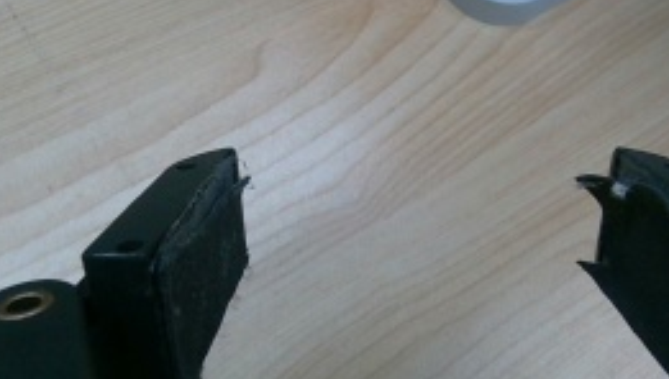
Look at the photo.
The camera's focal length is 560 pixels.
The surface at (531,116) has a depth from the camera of 202 millimetres.
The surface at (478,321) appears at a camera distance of 166 millimetres.
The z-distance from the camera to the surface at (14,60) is 210 millimetres.
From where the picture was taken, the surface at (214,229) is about 96 millimetres away.
